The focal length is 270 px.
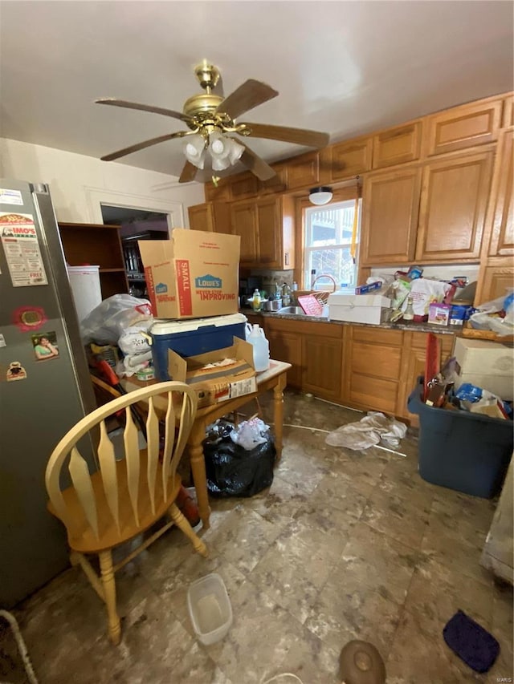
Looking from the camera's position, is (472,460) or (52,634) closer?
(52,634)

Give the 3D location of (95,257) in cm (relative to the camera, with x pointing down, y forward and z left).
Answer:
(-87, 281, 167)

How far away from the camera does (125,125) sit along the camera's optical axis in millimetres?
2025

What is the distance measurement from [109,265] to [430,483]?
3.34 m

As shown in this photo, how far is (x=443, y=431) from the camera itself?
1.57m

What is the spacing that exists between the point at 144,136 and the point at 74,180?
868 mm

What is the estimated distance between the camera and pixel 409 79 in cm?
161

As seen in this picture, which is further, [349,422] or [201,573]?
[349,422]

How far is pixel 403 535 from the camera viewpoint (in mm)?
1367

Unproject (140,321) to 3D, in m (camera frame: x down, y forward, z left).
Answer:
(-0.11, 1.55, 0.66)

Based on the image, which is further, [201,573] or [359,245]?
[359,245]

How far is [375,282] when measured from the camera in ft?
7.72

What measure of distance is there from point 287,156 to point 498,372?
2.52m

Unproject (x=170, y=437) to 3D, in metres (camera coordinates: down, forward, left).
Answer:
(0.35, 0.99, 0.31)

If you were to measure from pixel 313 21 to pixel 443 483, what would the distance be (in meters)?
2.49

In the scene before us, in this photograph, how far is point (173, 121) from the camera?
1.98 m

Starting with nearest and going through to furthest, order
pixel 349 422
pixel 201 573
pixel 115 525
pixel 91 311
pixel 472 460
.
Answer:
1. pixel 115 525
2. pixel 201 573
3. pixel 472 460
4. pixel 91 311
5. pixel 349 422

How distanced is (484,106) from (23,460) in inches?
124

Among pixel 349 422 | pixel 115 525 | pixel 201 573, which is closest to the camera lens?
pixel 115 525

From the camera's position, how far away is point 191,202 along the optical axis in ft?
11.3

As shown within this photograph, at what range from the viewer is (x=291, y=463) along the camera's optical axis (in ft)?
6.13

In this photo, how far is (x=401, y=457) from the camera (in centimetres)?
191

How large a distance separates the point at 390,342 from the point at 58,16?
2570mm
